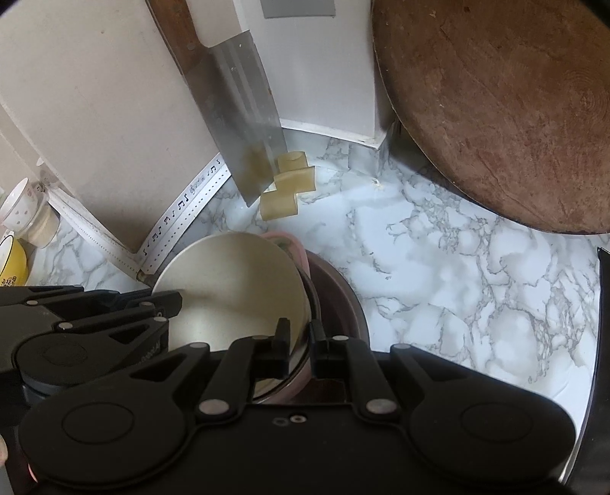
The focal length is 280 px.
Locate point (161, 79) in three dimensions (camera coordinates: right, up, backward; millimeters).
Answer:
(-120, 155, -187)

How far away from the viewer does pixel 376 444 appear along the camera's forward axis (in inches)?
1.78

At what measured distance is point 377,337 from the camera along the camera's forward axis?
0.241 metres

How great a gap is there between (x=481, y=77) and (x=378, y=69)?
10.0 cm

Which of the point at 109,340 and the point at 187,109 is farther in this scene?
the point at 187,109

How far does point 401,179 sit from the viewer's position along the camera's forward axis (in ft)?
1.089

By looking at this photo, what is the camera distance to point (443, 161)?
0.869ft

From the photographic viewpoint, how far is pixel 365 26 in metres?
0.183

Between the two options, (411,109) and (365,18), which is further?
(411,109)

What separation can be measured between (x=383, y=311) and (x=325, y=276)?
7.5cm

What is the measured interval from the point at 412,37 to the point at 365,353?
0.233 m

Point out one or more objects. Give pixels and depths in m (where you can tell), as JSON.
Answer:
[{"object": "yellow cup", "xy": [13, 263]}, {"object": "marble counter", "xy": [439, 274], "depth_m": 0.262}, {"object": "white cup", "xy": [17, 206]}]

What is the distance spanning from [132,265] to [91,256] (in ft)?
0.600

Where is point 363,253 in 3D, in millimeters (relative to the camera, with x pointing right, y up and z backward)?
(66, 5, -288)

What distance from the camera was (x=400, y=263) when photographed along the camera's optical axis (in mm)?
275

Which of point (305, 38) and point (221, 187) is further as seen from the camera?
point (221, 187)

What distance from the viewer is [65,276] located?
1.141 feet

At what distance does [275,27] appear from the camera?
0.716ft
